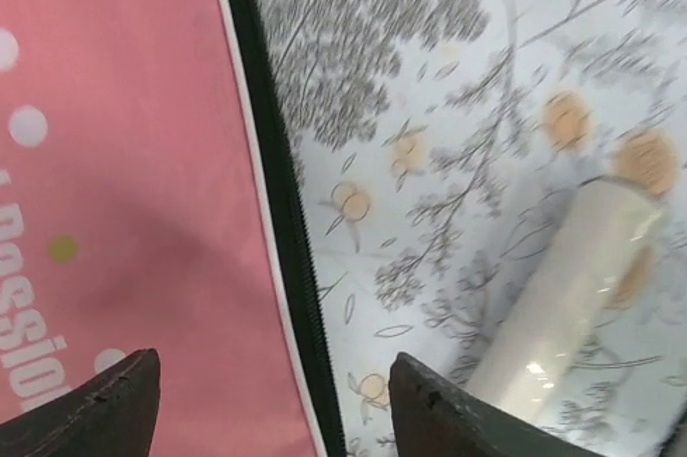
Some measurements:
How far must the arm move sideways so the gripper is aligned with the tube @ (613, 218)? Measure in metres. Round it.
Right 0.12 metres

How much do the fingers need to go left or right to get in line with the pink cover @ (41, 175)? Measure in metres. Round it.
Left 0.07 metres

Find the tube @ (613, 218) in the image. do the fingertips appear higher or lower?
Lower

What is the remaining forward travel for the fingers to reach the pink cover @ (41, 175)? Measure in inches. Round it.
Around 2 inches

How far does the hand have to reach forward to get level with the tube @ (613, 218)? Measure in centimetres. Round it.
Around 7 centimetres

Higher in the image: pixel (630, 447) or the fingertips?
The fingertips

